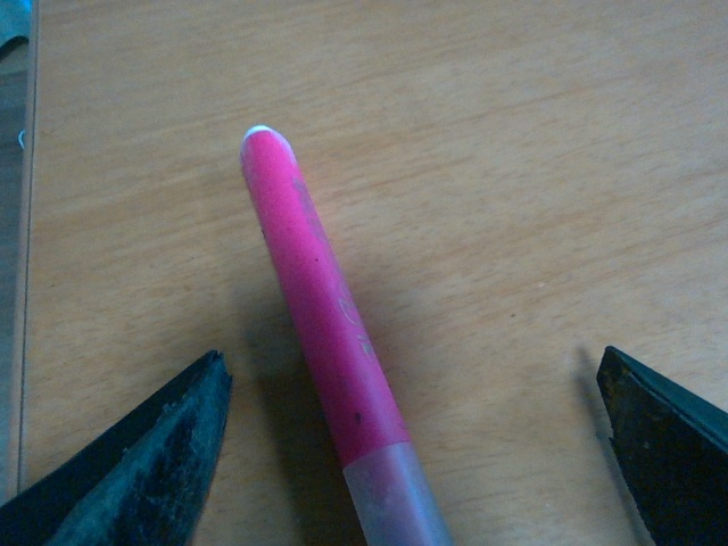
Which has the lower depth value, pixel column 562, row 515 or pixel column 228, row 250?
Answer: Pixel column 562, row 515
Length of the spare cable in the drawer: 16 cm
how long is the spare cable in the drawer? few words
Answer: 16 cm
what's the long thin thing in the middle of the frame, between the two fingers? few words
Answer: a marker or pen
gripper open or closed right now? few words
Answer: open
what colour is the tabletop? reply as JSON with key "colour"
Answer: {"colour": "light brown"}
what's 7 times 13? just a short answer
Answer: 91
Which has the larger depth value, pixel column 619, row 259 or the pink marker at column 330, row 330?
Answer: Pixel column 619, row 259
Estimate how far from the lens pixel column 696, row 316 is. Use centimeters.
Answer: 11.7 centimetres
